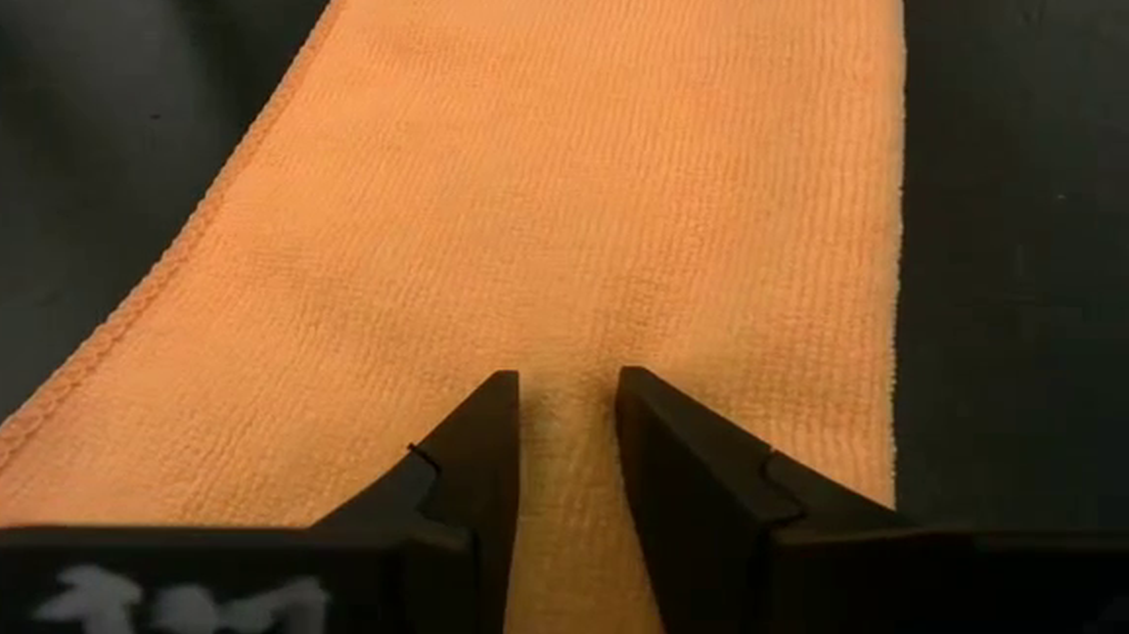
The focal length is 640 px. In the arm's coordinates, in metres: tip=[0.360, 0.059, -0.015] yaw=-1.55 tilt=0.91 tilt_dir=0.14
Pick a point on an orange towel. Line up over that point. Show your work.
Orange towel: at (556, 184)
Where the gripper would land: (566, 395)
Error right in the picture ~ 0.001 m
Error up in the picture ~ 0.042 m
Picture right, in the arm's axes = (cos(yaw), sin(yaw)) = (cos(-1.55), sin(-1.55)) = (0.021, -1.000)
Picture up, in the arm's axes = (-sin(yaw), cos(yaw)) = (1.000, 0.021)
Move = error right * picture right + error up * picture up = 0.001 * (0.021, -1.000) + 0.042 * (1.000, 0.021) = (0.042, 0.000) m
Target = tip + move = (0.360, 0.059) + (0.042, 0.000) = (0.402, 0.059) m
Distance to move = sqrt(0.042**2 + 0.000**2) = 0.042 m
Lined up before moving (within 0.02 m)? 0.042 >= 0.02, so no
